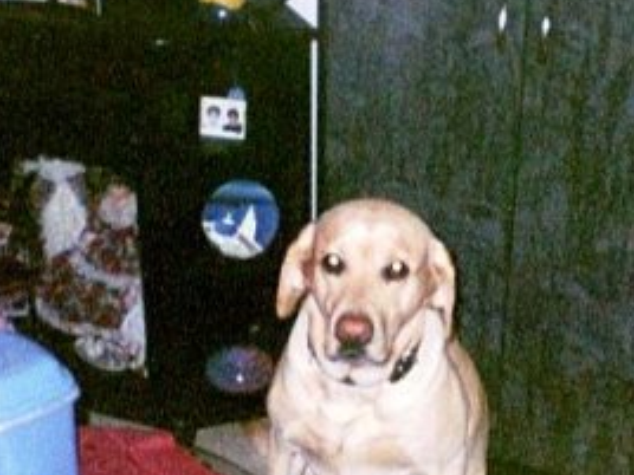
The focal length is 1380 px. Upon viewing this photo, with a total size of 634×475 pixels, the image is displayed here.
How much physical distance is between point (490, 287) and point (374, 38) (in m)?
0.62

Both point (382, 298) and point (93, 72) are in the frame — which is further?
point (93, 72)

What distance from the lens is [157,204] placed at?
3.26m

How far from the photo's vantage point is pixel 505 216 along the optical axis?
303cm

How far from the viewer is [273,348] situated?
11.6ft

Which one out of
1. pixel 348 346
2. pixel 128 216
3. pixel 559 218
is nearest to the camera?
pixel 348 346

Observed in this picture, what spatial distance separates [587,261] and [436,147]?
41cm

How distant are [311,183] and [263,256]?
0.26 meters

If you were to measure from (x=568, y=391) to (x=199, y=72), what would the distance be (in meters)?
1.12

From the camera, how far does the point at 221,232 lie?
3.35 meters

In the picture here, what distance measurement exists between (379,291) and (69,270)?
129 centimetres

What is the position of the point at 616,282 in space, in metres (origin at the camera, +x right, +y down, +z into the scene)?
(0.65, 0.10, 2.97)

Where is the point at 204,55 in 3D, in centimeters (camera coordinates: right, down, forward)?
(-25, -41, 316)

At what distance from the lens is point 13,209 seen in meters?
3.55

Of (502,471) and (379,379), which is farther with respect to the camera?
(502,471)

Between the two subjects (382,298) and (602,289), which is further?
(602,289)

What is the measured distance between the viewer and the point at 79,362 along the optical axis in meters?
3.65

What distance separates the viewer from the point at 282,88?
3.28 meters

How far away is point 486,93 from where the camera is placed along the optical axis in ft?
9.61

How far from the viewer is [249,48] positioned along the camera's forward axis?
3190 mm

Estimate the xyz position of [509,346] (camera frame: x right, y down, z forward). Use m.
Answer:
(0.45, 0.25, 3.18)

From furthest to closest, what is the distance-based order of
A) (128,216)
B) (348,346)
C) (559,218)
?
(128,216)
(559,218)
(348,346)

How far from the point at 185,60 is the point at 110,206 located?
0.53 m
